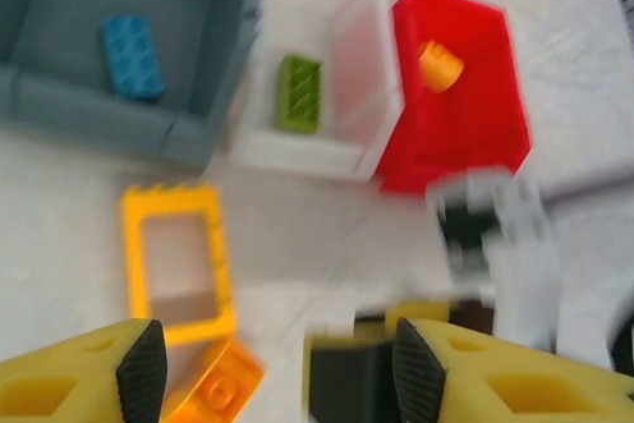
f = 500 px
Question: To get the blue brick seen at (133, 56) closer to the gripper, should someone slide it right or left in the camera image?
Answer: right

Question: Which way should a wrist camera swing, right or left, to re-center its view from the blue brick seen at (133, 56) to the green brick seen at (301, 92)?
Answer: right

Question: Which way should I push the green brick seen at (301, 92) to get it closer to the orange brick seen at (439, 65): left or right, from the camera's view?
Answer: right

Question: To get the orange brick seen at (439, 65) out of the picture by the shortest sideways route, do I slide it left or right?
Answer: right

